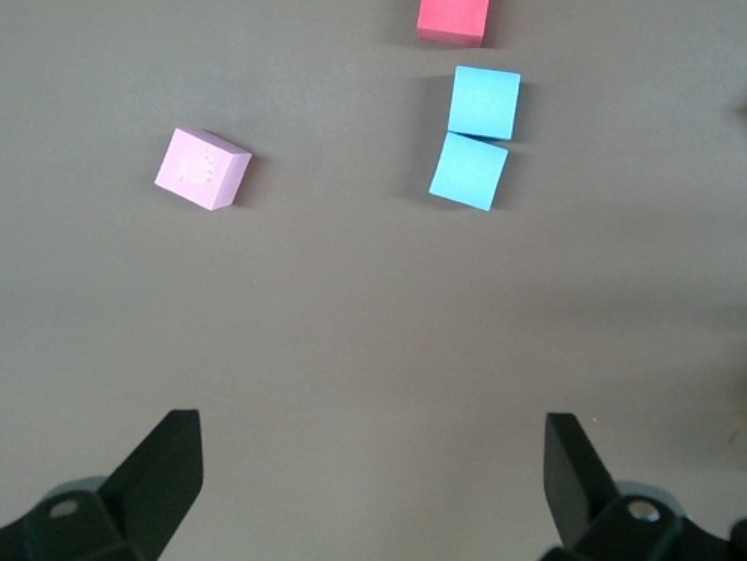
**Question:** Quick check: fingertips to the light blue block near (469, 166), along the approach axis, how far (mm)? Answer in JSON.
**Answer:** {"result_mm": 394}

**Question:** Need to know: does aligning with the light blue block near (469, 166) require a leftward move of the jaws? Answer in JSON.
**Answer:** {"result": false}

